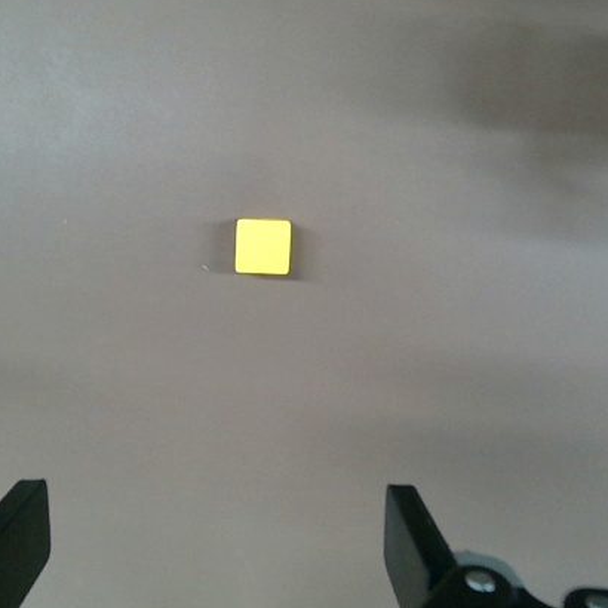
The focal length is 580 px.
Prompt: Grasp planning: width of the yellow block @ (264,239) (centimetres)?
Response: 5.0 centimetres

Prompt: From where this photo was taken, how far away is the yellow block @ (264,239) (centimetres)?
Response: 52.8 centimetres

